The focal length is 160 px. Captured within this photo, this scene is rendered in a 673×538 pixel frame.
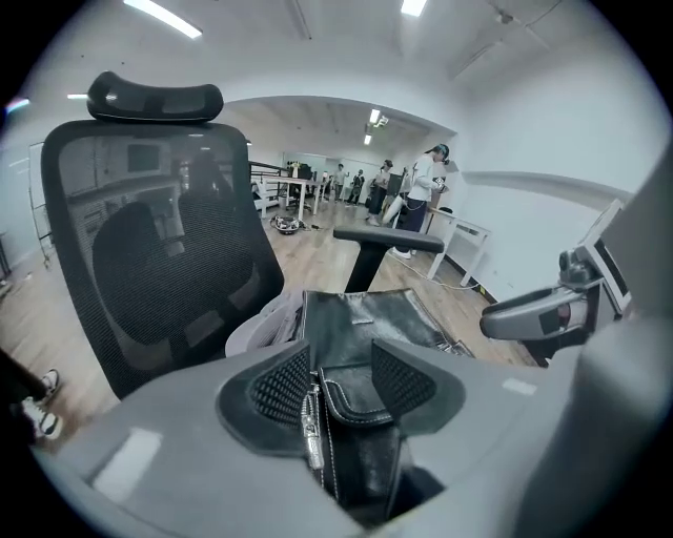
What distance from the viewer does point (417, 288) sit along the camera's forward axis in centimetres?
145.8

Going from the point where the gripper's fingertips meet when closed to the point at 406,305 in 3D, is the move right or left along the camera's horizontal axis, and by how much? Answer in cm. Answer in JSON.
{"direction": "right", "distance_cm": 11.8}

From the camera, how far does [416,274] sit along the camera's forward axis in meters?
1.719

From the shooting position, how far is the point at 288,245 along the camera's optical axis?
1.774m

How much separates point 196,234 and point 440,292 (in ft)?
5.987

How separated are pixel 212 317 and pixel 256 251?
192mm

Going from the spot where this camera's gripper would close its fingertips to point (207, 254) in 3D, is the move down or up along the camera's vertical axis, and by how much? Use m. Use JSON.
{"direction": "up", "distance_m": 0.077}

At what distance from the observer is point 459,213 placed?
6.976ft

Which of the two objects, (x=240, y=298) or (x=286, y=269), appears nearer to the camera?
(x=240, y=298)

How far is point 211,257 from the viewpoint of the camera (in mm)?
286

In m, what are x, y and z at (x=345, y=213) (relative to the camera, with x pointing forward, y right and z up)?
(4.120, 0.189, 1.404)

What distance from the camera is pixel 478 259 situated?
145.8cm

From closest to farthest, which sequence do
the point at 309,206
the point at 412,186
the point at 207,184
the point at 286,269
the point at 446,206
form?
1. the point at 207,184
2. the point at 286,269
3. the point at 412,186
4. the point at 446,206
5. the point at 309,206

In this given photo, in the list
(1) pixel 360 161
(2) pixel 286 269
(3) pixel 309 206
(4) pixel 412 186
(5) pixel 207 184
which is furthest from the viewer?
(1) pixel 360 161

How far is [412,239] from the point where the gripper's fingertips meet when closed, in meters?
0.259

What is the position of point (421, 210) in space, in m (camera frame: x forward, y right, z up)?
(1.762, 1.015, 0.683)

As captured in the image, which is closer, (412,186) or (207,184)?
(207,184)

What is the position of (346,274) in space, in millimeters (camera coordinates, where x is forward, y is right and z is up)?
(1451, 75, -80)

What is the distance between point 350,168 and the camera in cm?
476.6

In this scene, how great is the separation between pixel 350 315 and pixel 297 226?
6.772 feet

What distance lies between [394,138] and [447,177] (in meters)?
2.814

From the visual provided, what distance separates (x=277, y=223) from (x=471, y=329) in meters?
2.479

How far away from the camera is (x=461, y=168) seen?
6.302 ft

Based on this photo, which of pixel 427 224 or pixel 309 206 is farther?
pixel 309 206

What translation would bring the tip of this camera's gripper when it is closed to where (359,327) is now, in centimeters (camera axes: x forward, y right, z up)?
(14.3, 2.7, -4.9)

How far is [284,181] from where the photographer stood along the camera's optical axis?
2.193m

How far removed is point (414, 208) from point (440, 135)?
7.069 ft
